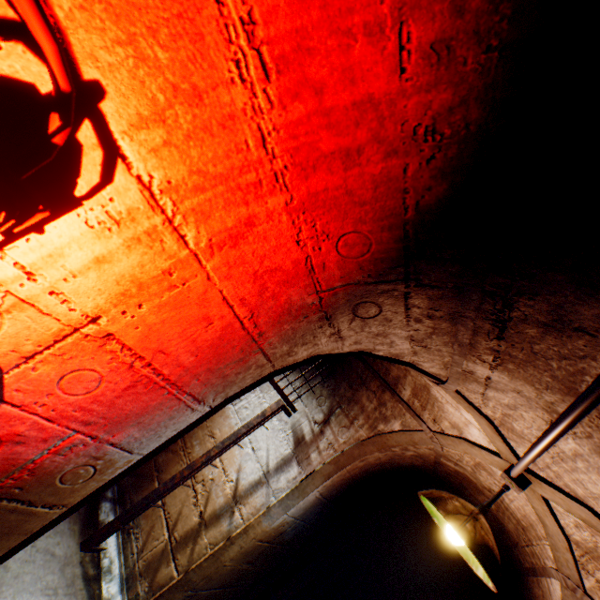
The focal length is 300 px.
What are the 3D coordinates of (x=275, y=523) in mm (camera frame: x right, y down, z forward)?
(-224, 2019, 2709)

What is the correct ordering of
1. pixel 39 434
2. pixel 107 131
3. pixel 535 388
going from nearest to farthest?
pixel 107 131 → pixel 39 434 → pixel 535 388

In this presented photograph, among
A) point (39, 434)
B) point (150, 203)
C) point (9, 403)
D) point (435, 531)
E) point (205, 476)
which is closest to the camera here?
point (150, 203)

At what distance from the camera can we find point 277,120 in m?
0.70

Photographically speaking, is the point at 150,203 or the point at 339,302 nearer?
the point at 150,203

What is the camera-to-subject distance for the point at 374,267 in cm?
105

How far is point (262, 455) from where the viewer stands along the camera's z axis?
9.73 ft

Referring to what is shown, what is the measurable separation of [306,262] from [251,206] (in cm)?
27

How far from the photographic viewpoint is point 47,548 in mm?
2359

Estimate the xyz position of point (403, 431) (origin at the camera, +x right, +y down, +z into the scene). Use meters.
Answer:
(0.86, 1.10, 2.50)

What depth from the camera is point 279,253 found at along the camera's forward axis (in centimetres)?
98

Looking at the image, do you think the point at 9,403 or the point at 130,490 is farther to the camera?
the point at 130,490

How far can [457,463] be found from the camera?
94.0 inches

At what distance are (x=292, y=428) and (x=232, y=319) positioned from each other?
2318 millimetres

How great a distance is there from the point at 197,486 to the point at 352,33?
11.5ft

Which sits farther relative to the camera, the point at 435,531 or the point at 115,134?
the point at 435,531

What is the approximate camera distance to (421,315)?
47.3 inches

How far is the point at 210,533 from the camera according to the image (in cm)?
265

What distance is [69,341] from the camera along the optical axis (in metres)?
0.85

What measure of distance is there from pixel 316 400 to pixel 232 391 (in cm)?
193

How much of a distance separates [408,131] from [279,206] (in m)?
0.37

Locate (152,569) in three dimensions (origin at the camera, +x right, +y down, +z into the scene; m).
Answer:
(-1.28, 2.34, 2.60)

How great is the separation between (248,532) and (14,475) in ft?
7.29
